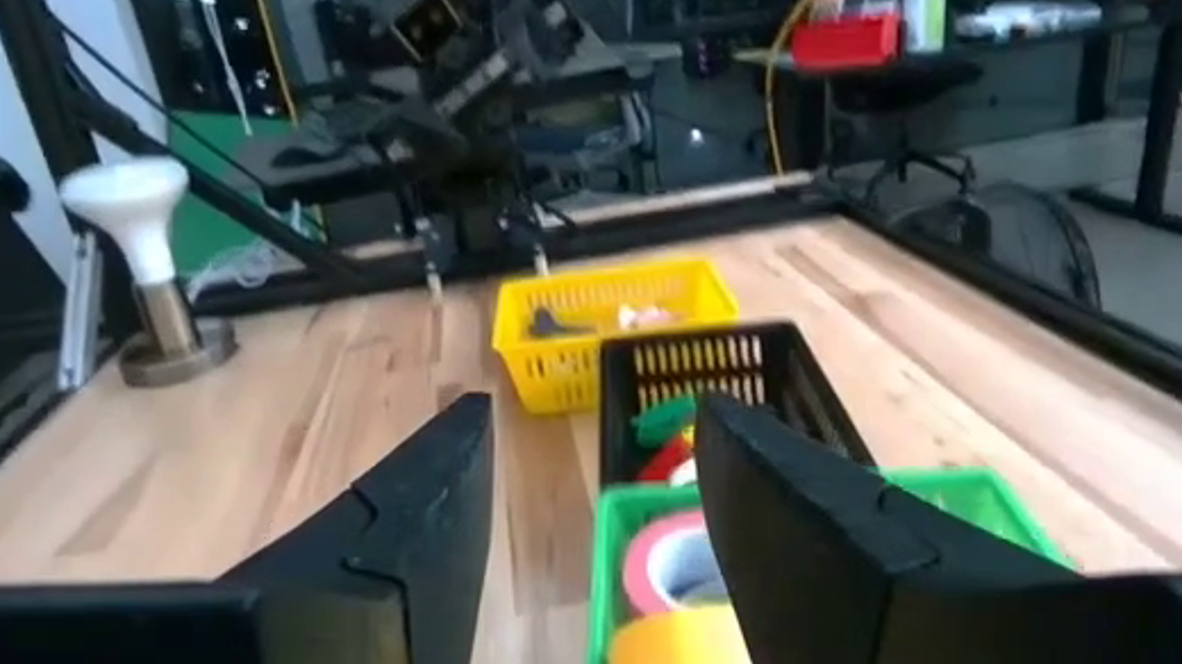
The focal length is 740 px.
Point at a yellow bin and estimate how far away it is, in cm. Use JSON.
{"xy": [553, 364], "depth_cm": 45.1}
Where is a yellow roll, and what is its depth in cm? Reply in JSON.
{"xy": [680, 660], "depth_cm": 19.4}
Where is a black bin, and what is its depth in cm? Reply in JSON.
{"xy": [751, 362], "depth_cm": 43.2}
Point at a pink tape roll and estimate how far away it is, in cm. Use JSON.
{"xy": [669, 565], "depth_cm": 26.9}
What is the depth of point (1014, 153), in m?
3.36
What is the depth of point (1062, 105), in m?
3.33
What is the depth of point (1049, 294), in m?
0.49
